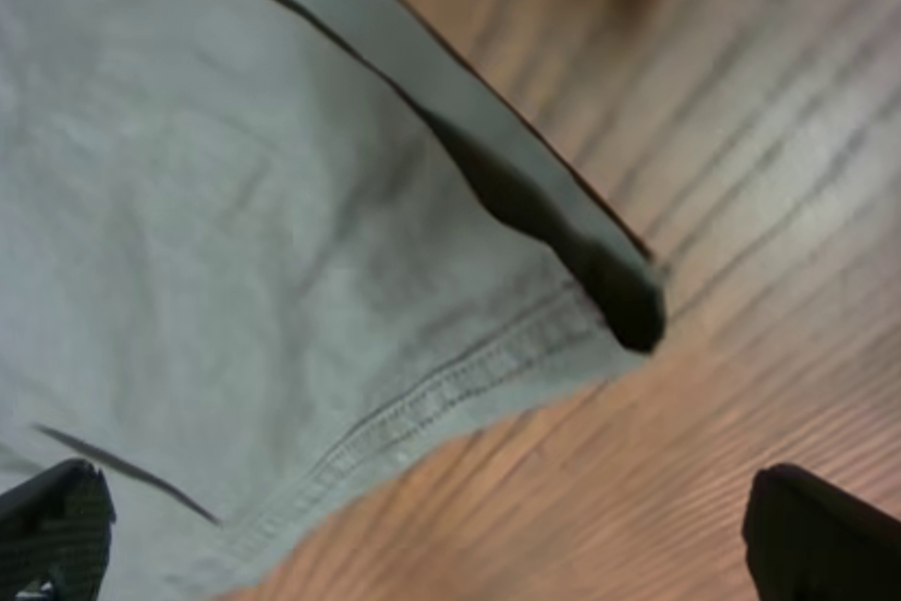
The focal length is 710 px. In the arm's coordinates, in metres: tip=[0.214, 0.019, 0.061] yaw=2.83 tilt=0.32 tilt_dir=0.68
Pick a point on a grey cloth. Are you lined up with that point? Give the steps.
Grey cloth: at (162, 232)
Spot straight below the gripper: (489, 193)
Gap right in the image ≈ -0.081 m
Gap up in the image ≈ -0.024 m
Image right, in the arm's axes = (cos(yaw), sin(yaw)) = (cos(2.83), sin(2.83)) = (-0.952, 0.307)
Image up, in the arm's axes = (-sin(yaw), cos(yaw)) = (-0.307, -0.952)
Move = gap right · image right + gap up · image up = -0.081 · (-0.952, 0.307) + (-0.024) · (-0.307, -0.952) = (0.084, -0.002) m
New position = tip + move = (0.214, 0.019) + (0.084, -0.002) = (0.298, 0.017) m
Length of the move = √(0.084² + (-0.002)²) = 0.084 m
Lined up (within 0.02 m)? 0.084 ≥ 0.02, so no
